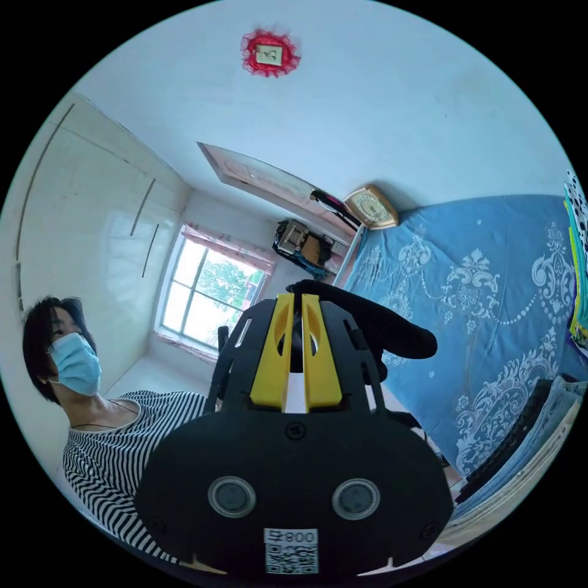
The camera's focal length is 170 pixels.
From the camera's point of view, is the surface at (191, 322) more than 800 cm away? No.
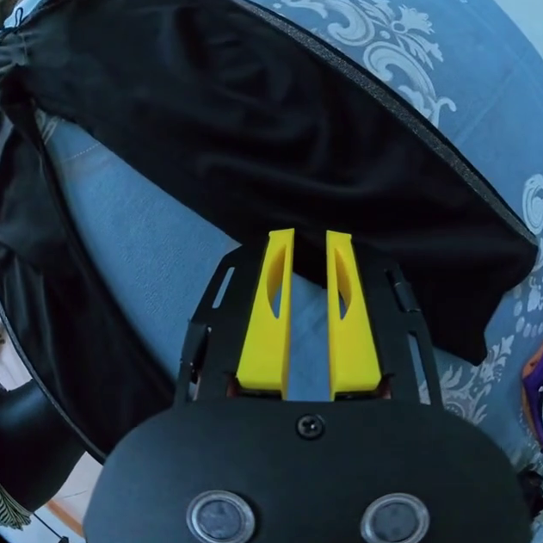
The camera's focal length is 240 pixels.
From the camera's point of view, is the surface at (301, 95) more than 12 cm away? Yes.
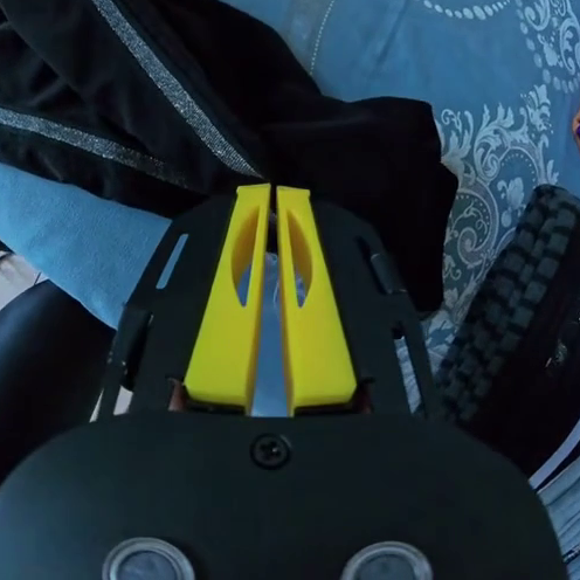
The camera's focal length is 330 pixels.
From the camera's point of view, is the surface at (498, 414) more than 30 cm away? Yes.
